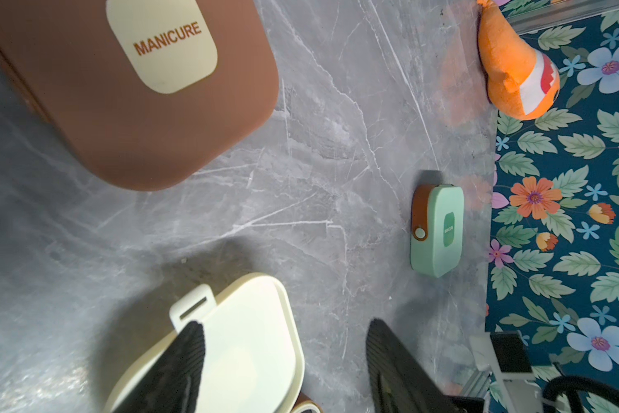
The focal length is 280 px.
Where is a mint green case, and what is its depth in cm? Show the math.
Position in the image: (435, 253)
Endpoints: (435, 276), (438, 186)
Span in pixels = sqrt((438 - 435)^2 + (276 - 186)^2) = 90 px
Actual span: about 10.3 cm
Distance = focal length * actual span / span in pixels = 280 * 10.3 / 90 = 32.0 cm
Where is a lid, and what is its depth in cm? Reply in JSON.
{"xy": [252, 372], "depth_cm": 17.6}
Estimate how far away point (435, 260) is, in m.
0.335
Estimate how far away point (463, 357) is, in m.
0.523
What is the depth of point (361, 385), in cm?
28.3
